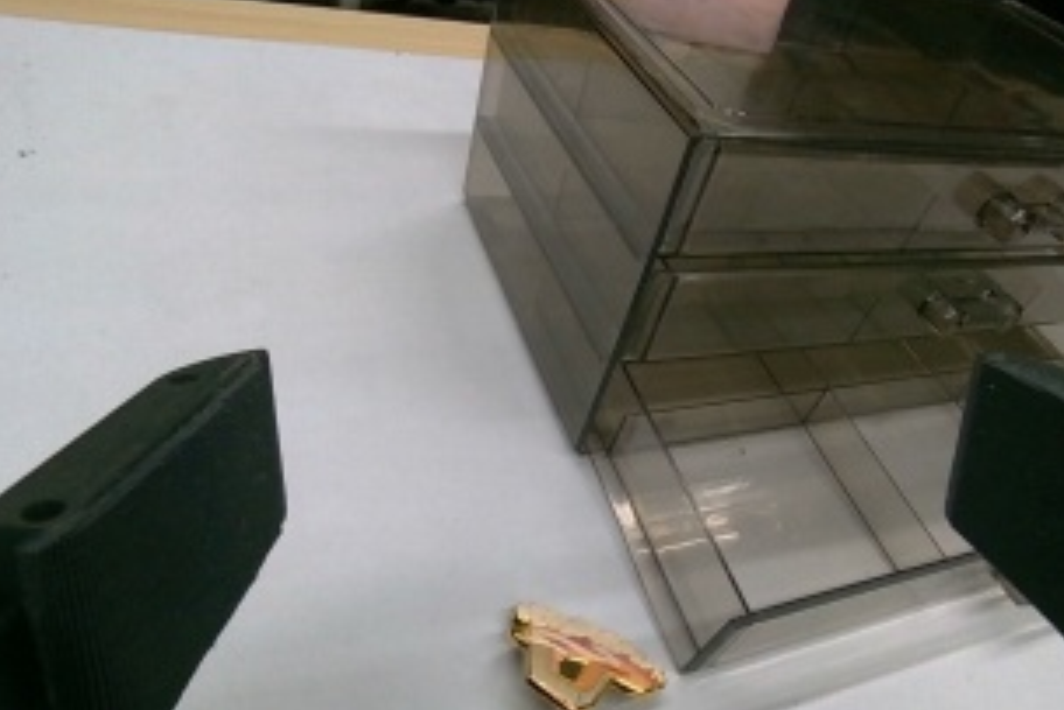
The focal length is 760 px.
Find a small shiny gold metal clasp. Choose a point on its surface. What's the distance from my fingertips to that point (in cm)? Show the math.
Where the fingertips would meet: at (634, 391), depth ~ 11.2 cm
Small shiny gold metal clasp: at (586, 659), depth ~ 17.2 cm
Ahead = object depth - fingertip depth = 17.2 - 11.2 = 6.0 cm
Right of the fingertips ~ -0.6 cm
Down from the fingertips ~ 6.2 cm
Straight-line distance = sqrt(ahead**2 + right**2 + down**2) = sqrt(6.0**2 + (-0.6)**2 + 6.2**2) = 8.6 cm
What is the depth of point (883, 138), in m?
0.177
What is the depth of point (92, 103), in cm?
29.4
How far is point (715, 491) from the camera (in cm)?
22.6
